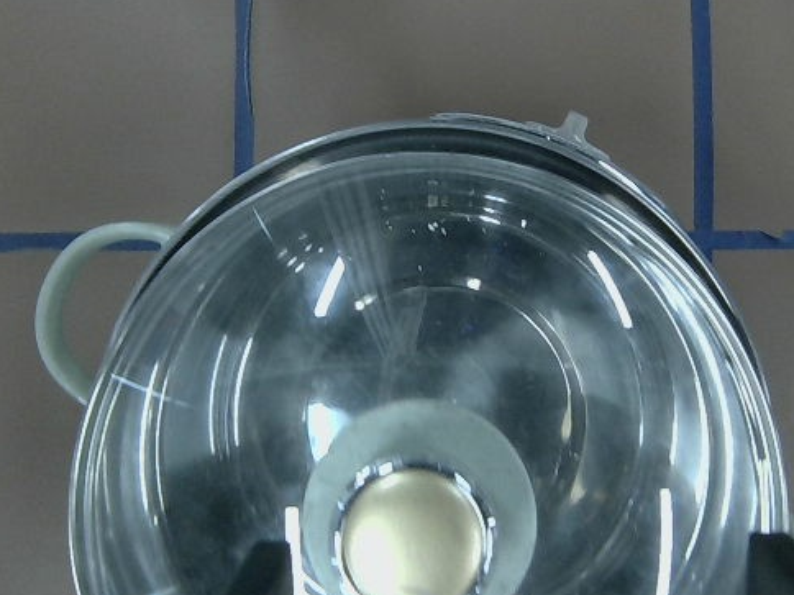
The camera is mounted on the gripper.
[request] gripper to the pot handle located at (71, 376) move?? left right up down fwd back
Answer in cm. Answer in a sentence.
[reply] The move is 15.4cm to the left, 0.9cm up and 11.9cm forward.
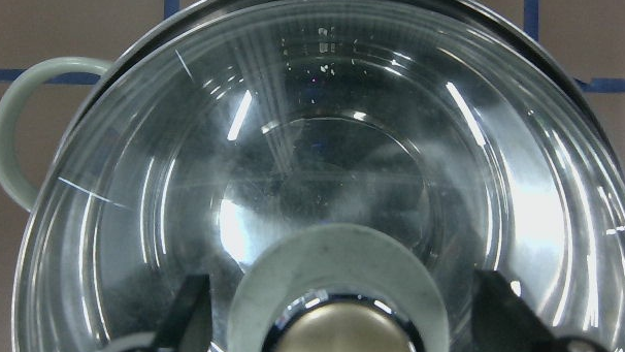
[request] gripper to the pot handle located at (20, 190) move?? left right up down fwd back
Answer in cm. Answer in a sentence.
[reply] The move is 13.0cm to the left, 2.1cm up and 4.2cm forward.
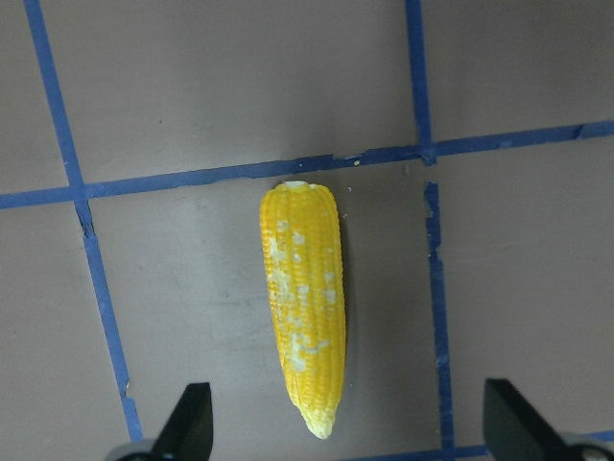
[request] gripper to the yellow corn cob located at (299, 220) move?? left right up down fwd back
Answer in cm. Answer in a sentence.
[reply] The move is 1.9cm to the left, 5.3cm up and 10.7cm forward.
